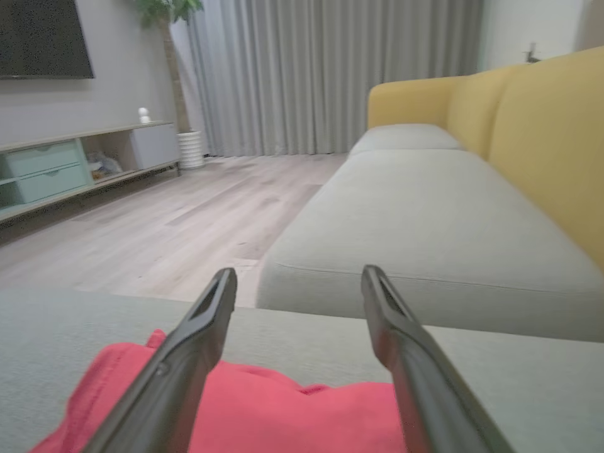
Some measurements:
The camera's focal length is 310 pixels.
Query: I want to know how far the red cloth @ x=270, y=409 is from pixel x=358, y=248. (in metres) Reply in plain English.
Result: I get 0.385 metres.
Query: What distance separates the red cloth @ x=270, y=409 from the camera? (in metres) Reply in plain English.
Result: Somewhere near 0.174 metres.
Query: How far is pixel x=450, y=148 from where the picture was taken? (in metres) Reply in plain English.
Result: Depth: 1.450 metres.
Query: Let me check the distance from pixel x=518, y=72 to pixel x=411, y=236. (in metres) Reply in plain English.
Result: Straight line: 1.030 metres.
